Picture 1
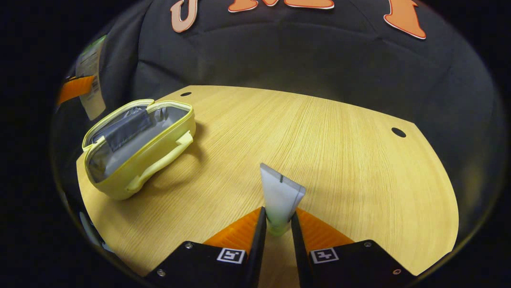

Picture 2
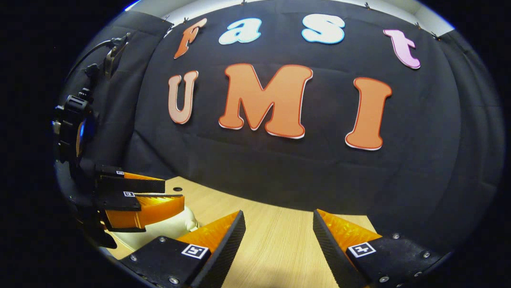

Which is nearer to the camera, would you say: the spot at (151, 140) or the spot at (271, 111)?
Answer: the spot at (271, 111)
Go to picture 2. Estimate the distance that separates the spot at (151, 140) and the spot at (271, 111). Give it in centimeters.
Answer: 86.2 cm
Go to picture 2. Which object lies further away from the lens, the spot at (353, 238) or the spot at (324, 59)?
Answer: the spot at (324, 59)
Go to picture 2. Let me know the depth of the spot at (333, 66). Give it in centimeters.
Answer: 46.0 cm
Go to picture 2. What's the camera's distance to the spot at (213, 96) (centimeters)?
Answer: 66.0 cm
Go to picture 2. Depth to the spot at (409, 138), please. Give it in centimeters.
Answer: 39.0 cm
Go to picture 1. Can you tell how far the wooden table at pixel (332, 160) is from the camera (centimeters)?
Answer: 27.4 cm
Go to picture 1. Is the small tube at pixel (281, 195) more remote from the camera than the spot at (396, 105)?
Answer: no
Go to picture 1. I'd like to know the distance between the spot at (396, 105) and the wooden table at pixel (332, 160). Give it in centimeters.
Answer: 40.9 cm
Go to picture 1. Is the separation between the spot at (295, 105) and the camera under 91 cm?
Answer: yes
